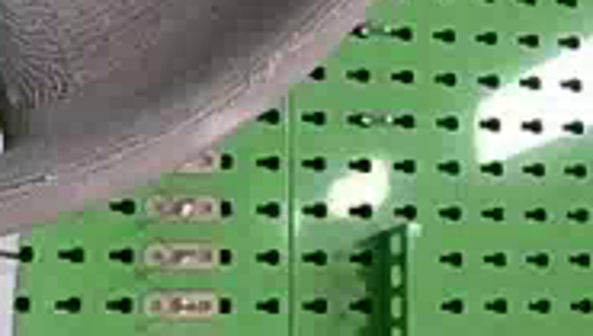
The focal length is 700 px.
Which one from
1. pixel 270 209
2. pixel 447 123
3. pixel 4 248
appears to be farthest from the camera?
pixel 447 123

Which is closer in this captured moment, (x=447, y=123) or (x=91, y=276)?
(x=91, y=276)

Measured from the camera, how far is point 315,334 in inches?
28.03

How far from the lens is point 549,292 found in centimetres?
77.3

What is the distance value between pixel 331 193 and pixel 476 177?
6.41 inches

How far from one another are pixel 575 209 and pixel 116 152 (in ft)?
2.501

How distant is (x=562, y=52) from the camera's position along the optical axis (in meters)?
0.828

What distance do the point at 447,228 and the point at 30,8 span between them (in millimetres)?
674

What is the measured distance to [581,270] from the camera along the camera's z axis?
78.4 cm

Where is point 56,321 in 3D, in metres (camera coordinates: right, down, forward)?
(-0.239, 0.153, 0.659)

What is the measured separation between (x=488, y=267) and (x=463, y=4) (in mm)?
295

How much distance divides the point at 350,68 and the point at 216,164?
18.2 cm

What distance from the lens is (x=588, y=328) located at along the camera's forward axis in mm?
775

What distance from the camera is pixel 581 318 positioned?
775mm

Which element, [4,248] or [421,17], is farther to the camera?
[421,17]

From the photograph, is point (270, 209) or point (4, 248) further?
point (270, 209)

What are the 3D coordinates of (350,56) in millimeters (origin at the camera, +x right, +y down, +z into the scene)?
(57, -121, 775)

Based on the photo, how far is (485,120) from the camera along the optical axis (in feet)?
2.609

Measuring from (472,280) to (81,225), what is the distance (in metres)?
0.416

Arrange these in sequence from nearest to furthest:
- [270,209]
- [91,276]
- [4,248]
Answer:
[4,248], [91,276], [270,209]

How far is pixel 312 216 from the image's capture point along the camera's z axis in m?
0.733

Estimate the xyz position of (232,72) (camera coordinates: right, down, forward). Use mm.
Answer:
(-12, -17, 123)

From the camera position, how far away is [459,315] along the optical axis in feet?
2.452
